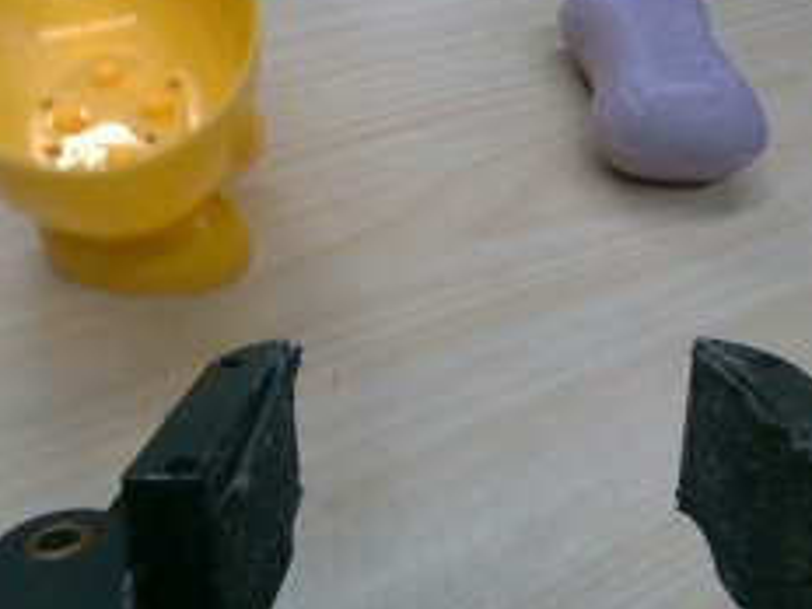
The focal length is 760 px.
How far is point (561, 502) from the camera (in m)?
0.16
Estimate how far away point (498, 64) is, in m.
0.27
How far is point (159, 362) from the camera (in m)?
0.17
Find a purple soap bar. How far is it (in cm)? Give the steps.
Pixel: (680, 131)
Edges: (593, 99), (723, 56)
Size in the image = sqrt((723 - 593)^2 + (99 - 56)^2) = 137 px
Actual size ≈ 4.1 cm
Distance from the camera = focal length * actual size / size in the image = 760 * 4.1 / 137 = 22.7 cm
